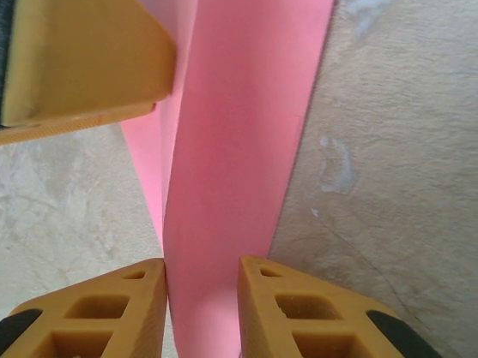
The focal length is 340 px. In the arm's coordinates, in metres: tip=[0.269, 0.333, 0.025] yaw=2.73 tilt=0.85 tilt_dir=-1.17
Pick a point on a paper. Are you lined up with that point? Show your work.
Paper: pixel (246, 118)
Where the gripper would land if it went straight down: (226, 264)
Offset right in the picture ≈ 0.009 m
Offset up in the picture ≈ 0.043 m
Picture right, in the arm's axes = (cos(yaw), sin(yaw)) = (cos(2.73), sin(2.73)) = (-0.916, 0.400)
Picture up, in the arm's axes = (-sin(yaw), cos(yaw)) = (-0.400, -0.916)
Move = offset right * picture right + offset up * picture up = 0.009 * (-0.916, 0.400) + 0.043 * (-0.400, -0.916) = (-0.025, -0.036) m
Target = tip + move = (0.269, 0.333) + (-0.025, -0.036) = (0.244, 0.297) m
Length of the move = sqrt((-0.025)^2 + (-0.036)^2) = 0.044 m
Lined up (within 0.02 m)? 0.044 >= 0.02, so no
